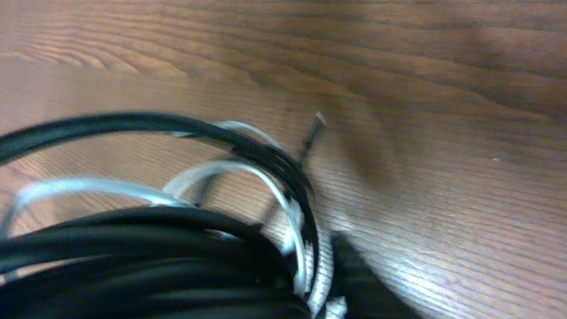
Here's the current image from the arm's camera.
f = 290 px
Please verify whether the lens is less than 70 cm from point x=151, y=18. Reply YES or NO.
YES
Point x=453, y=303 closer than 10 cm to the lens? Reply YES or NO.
NO
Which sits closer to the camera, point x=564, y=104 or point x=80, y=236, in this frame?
Point x=80, y=236
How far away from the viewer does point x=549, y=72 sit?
15.8 cm
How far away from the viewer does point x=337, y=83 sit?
21.8 cm
